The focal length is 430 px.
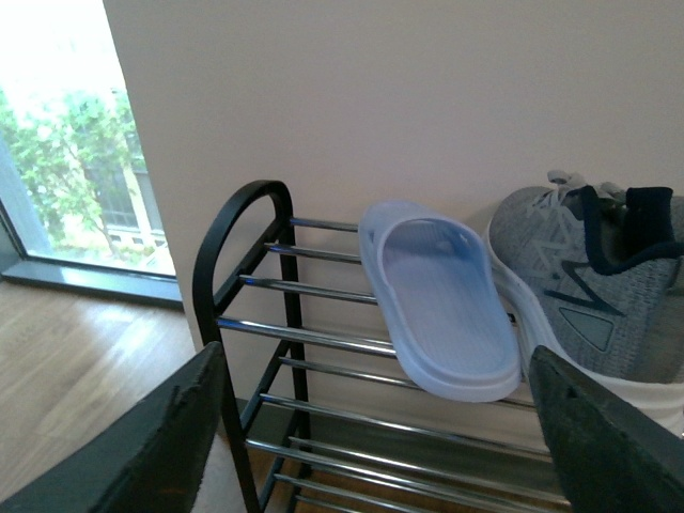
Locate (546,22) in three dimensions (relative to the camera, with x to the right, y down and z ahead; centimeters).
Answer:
(18.0, -21.1, 37.2)

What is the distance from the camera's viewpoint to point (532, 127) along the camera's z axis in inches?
16.45

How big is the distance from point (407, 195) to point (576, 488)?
0.417 metres

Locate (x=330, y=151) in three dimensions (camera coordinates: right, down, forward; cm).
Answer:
(-1.3, -12.3, 47.3)

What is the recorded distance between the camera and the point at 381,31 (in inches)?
15.84

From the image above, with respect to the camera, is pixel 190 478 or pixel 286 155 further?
pixel 286 155

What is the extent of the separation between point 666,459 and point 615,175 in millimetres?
439

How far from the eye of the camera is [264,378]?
525 mm

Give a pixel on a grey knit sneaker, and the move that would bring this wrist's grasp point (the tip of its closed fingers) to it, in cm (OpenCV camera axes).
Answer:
[599,282], offset (13.2, -1.1, 12.9)

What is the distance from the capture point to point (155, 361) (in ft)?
3.756

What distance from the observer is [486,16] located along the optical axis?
0.379m

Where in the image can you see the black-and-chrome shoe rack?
[280,322]

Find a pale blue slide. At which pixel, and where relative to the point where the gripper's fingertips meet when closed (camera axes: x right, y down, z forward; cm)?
(440, 300), offset (6.9, 0.8, 23.2)

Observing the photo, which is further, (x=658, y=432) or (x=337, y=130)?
(x=337, y=130)

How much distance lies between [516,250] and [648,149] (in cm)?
20.2

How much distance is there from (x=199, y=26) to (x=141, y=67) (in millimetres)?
89

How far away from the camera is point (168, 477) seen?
7.3 centimetres

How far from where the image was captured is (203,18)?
0.428m

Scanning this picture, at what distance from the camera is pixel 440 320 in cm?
31.1
